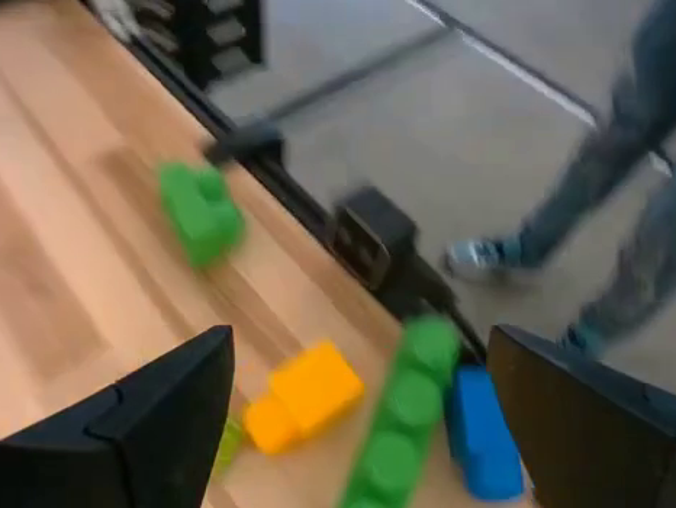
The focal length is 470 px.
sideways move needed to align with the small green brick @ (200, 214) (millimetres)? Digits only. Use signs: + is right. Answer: -86
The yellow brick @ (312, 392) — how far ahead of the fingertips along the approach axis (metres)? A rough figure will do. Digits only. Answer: 0.10
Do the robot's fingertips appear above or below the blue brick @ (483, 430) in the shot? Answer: above
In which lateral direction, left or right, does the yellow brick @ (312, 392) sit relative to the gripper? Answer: left
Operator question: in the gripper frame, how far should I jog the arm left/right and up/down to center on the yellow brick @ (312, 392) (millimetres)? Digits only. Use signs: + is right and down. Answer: [-17, 80]
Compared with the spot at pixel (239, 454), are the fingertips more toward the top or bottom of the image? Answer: top
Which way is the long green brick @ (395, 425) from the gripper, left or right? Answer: right
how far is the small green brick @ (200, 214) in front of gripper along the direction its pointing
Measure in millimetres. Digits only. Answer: 177
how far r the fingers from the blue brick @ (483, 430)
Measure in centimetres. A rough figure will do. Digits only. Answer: 14
